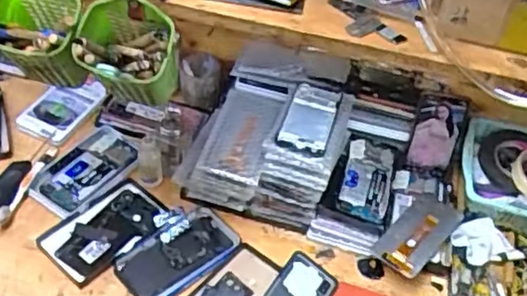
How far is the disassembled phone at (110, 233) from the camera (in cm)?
94.9
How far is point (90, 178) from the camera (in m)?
1.008
